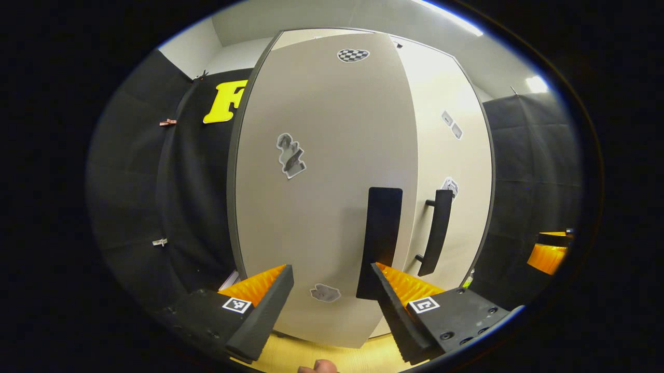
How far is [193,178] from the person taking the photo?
0.613m

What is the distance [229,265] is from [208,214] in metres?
0.336

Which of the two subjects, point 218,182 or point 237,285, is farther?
point 218,182

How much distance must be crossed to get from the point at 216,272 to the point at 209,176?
0.604m

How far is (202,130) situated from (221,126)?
12.4 cm

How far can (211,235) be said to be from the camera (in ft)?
2.146

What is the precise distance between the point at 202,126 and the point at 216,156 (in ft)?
0.749

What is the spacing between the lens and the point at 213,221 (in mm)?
659

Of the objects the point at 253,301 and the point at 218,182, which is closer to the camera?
the point at 253,301

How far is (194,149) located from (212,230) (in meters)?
0.478

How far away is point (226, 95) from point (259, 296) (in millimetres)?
1009

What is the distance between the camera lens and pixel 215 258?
654 mm

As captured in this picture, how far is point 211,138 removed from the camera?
63.5 cm

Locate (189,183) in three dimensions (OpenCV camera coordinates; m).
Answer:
(-0.717, -0.026, 0.604)

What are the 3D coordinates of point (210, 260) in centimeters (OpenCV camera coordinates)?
(-66.5, 45.2, 64.1)

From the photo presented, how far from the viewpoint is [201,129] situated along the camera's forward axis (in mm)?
609

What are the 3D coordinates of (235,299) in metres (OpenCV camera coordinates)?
(-0.059, 0.078, 0.066)

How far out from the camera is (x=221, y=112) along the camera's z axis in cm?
63.4

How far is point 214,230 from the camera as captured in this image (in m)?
0.660

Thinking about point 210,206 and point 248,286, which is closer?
point 248,286

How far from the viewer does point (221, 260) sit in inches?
26.22
